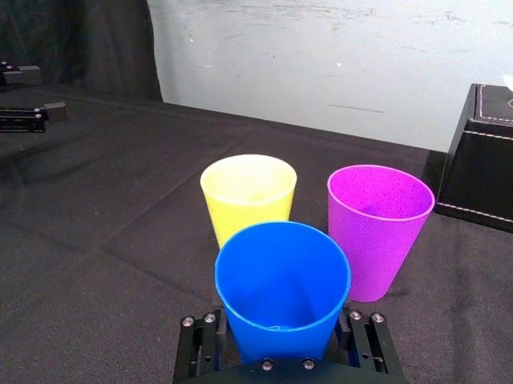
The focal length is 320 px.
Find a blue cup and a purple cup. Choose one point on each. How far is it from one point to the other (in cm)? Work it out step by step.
Blue cup: pixel (282, 274), depth ≈ 18.2 cm
Purple cup: pixel (380, 206), depth ≈ 23.0 cm
Offset in the image plane ≈ 8.4 cm
Depth offset = 23.0 − 18.2 = 4.8 cm
Total distance = √(offset in the image plane² + depth offset²) = √(8.4² + 4.8²) = 9.7 cm
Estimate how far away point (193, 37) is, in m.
0.813
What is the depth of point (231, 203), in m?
0.185
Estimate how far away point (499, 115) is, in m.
0.258
